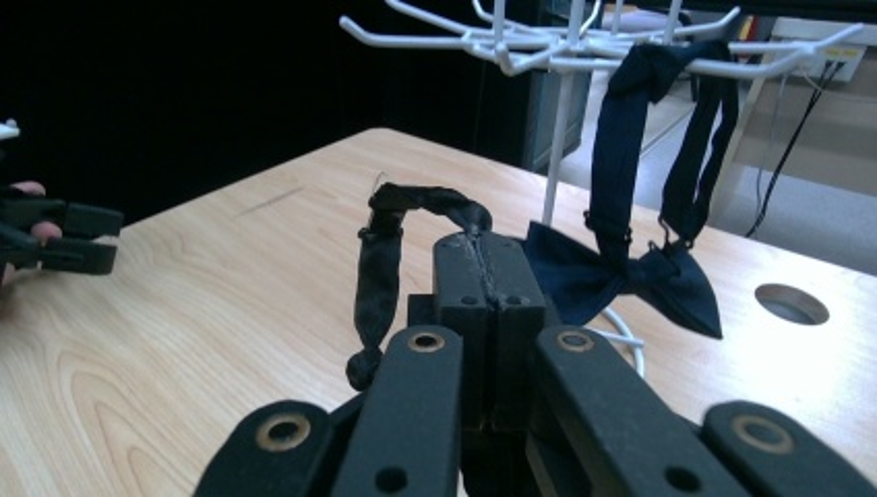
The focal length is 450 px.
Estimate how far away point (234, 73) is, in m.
1.015
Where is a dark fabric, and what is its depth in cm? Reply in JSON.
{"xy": [582, 276], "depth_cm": 19.5}
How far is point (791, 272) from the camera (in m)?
0.392
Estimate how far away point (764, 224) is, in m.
1.622
